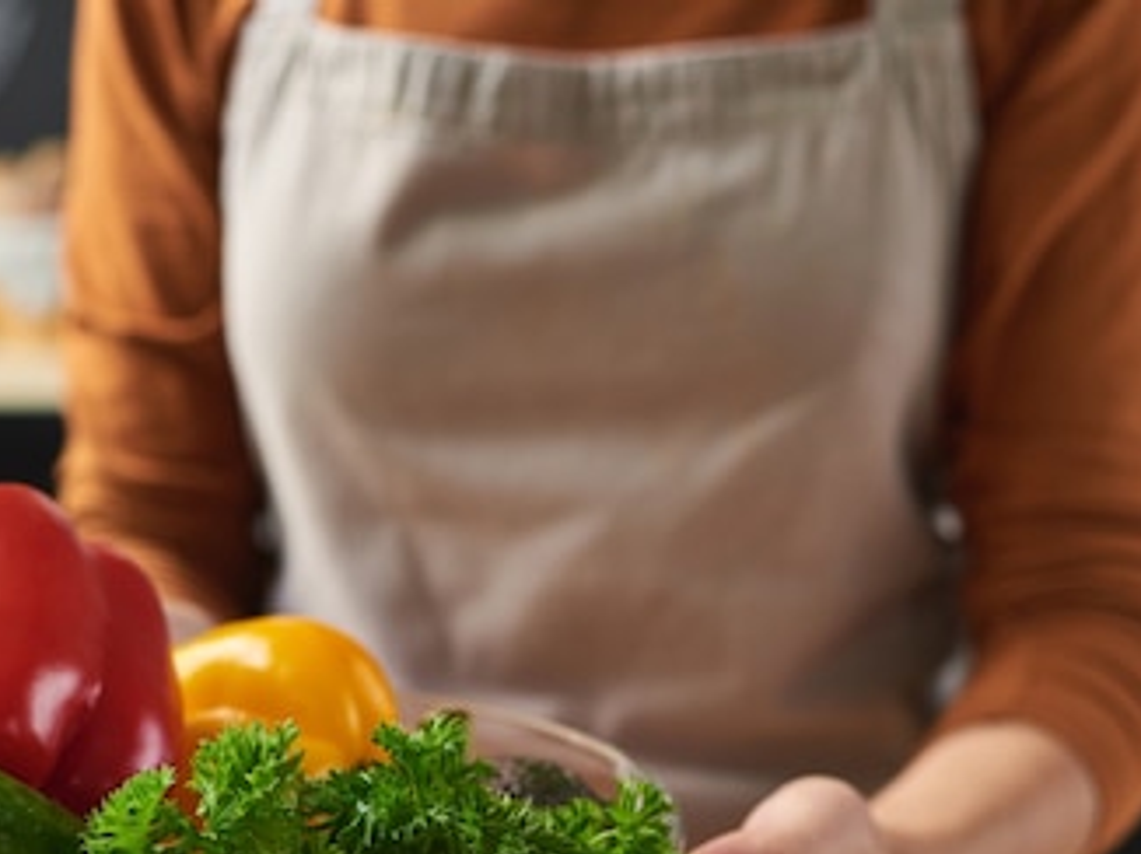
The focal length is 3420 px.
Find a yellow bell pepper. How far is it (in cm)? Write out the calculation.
Position in the image: (285, 687)
Edges: (173, 659), (397, 712)
Apparent size = sqrt((397 - 173)**2 + (712 - 659)**2) = 230 px
Actual size ~ 6.5 cm
Depth = focal length * actual size / apparent size = 3420 * 6.5 / 230 = 96.7 cm
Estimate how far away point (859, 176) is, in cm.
123.1
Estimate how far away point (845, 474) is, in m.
1.264
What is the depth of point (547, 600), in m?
1.289
